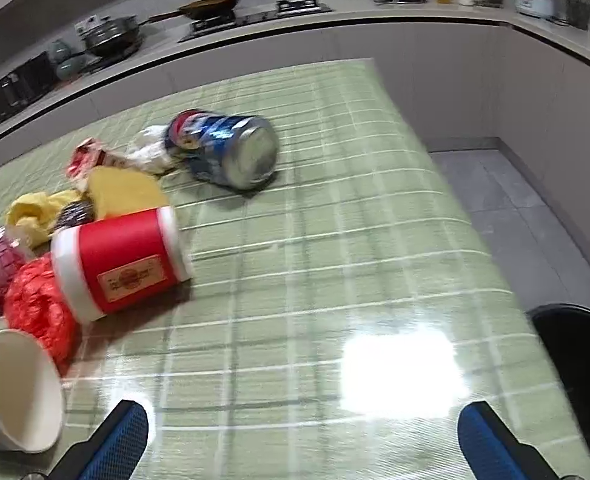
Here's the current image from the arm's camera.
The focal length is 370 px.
Prompt: Give me the depth of the spot at (145, 254). Use mm.
Response: 219 millimetres.

Prompt: Estimate the camera's range to the green checked worktop at (359, 303). Use mm.
Response: 216 millimetres.

Prompt: What's the depth to the spot at (506, 171)? Use mm.
Response: 1770 millimetres.

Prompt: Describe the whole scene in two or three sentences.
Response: A table with a green checked covering stands in a kitchen, with a metal can, a red and white paper cup and various crumpled items gathered on its left side. Behind it are grey cabinets and a counter with a stove and cookware. Two dark blue gripper tips show at the bottom of the view.

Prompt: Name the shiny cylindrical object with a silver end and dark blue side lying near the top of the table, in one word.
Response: Can

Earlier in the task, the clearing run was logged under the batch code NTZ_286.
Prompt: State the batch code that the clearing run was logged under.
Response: NTZ_286

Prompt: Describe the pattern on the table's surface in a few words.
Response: Pale lines forming green checks

Prompt: Which is nearer in depth, the spot at (393, 8) or the spot at (332, 431)?
Response: The spot at (332, 431).

